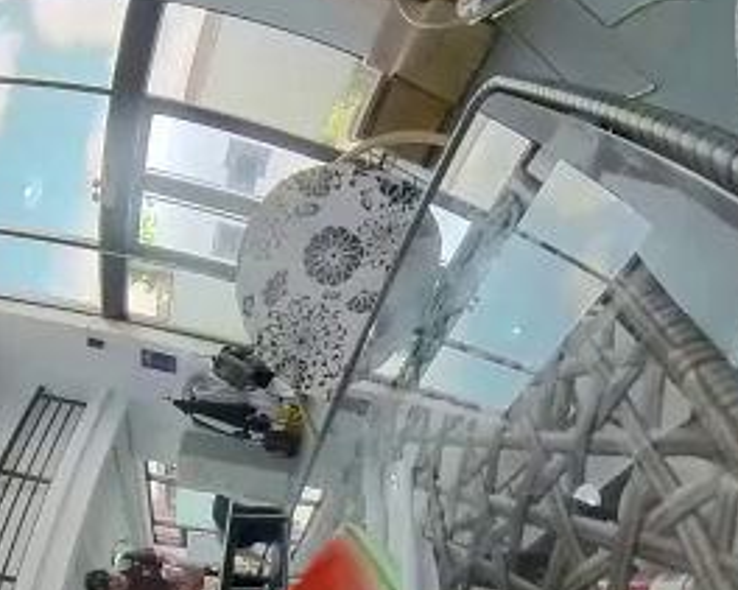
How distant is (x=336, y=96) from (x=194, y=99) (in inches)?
48.23

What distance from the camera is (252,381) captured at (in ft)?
14.174

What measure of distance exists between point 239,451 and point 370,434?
15.423 feet

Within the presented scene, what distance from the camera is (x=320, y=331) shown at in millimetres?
719

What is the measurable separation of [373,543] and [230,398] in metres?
4.550

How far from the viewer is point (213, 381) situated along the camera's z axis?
14.597 ft

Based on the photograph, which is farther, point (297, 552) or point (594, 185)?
point (297, 552)

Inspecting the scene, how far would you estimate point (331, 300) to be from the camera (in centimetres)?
70.0

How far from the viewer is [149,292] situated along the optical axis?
463.7 cm

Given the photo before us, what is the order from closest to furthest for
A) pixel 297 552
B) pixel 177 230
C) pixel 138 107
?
pixel 297 552
pixel 138 107
pixel 177 230

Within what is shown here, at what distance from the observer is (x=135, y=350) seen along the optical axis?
451.8 cm

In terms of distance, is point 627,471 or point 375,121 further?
point 375,121

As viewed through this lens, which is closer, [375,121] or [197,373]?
[375,121]

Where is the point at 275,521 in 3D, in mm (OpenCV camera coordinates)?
(-502, 1091, 1905)

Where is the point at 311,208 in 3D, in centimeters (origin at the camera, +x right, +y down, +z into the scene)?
(-8.1, -12.5, 64.3)

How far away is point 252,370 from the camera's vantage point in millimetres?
4345

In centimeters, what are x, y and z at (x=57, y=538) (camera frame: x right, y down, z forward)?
(-312.5, 202.0, 321.8)

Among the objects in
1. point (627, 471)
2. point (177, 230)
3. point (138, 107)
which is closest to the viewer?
point (627, 471)

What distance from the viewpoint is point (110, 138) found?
388.8cm

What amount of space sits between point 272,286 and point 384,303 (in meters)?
0.361

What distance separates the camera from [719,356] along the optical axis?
9.4cm

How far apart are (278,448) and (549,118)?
183.93 inches

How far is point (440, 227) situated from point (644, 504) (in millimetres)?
250
